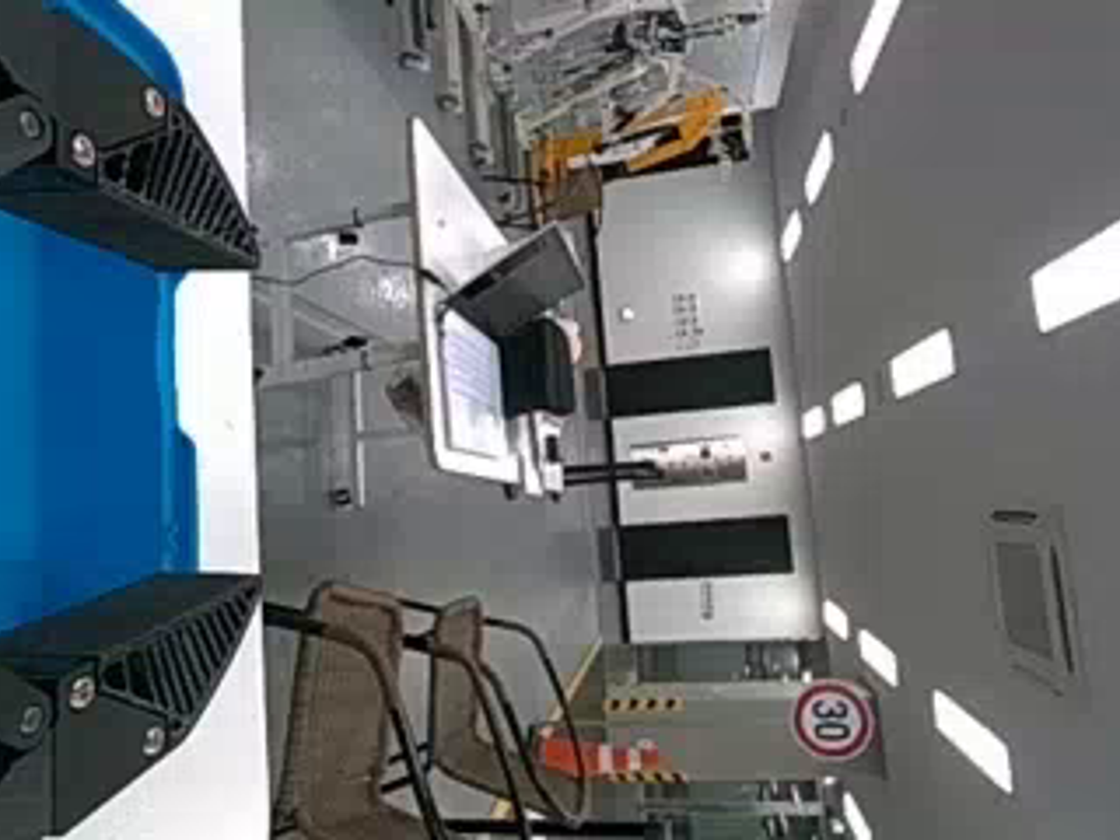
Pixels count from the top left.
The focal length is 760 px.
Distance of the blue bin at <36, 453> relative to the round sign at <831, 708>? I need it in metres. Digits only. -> 4.917
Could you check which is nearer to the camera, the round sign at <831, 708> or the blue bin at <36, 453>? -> blue bin
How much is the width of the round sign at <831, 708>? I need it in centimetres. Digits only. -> 45.6
